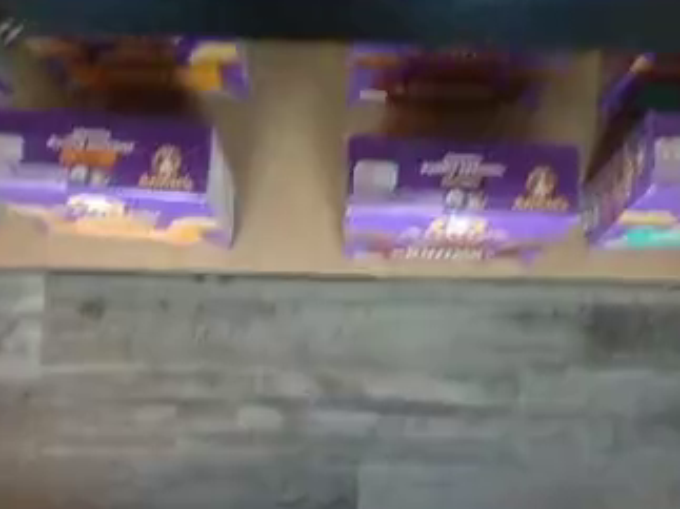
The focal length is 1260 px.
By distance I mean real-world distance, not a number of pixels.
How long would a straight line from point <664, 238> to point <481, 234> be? 16.5 cm
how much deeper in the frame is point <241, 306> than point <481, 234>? 20.5 cm
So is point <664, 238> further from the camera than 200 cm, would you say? no
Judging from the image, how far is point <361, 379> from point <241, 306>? 11.2 cm
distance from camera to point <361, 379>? 100.5 cm
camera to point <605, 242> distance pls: 92.1 cm
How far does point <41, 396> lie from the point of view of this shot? 100.6 cm
